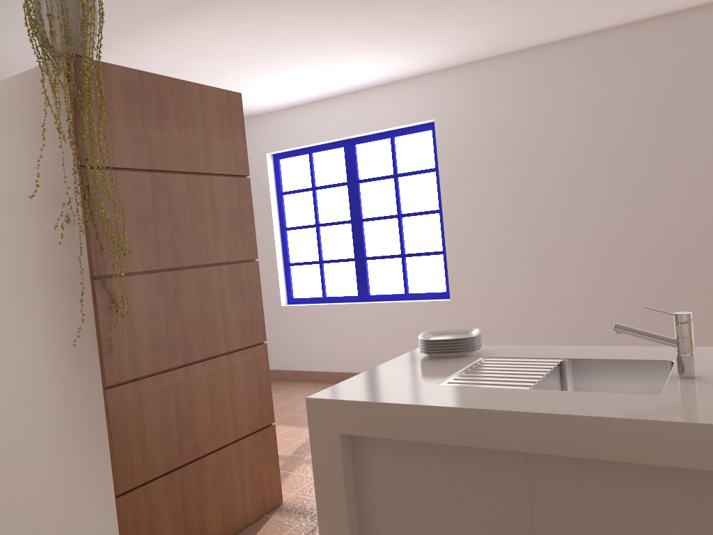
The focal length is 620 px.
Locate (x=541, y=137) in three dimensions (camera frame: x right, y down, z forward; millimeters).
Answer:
(1326, -931, 4428)

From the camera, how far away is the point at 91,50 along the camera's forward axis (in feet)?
7.36

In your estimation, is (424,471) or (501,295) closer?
(424,471)

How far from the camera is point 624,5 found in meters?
3.70

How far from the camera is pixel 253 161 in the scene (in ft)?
19.2

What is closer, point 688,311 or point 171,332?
point 171,332

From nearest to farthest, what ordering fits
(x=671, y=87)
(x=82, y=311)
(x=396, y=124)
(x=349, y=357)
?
(x=82, y=311), (x=671, y=87), (x=396, y=124), (x=349, y=357)

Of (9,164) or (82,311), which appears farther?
(9,164)

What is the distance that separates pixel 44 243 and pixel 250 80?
257 cm

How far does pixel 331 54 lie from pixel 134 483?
116 inches

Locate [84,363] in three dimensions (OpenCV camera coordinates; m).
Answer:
(-1.01, 0.36, 2.29)

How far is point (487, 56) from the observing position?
178 inches

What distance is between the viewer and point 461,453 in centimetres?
162

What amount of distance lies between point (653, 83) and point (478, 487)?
11.2 ft

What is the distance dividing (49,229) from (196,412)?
93 cm

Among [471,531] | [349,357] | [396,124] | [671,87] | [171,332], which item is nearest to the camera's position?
[471,531]

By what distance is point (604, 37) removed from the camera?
415 centimetres

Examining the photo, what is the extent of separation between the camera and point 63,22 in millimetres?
2151

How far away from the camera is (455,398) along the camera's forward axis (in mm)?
1646

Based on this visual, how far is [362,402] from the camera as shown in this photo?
1.71 metres

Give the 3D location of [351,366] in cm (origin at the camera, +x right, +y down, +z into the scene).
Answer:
(-4, 87, 545)

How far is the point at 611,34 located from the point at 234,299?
312cm

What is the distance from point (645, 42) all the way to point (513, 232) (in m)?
1.51
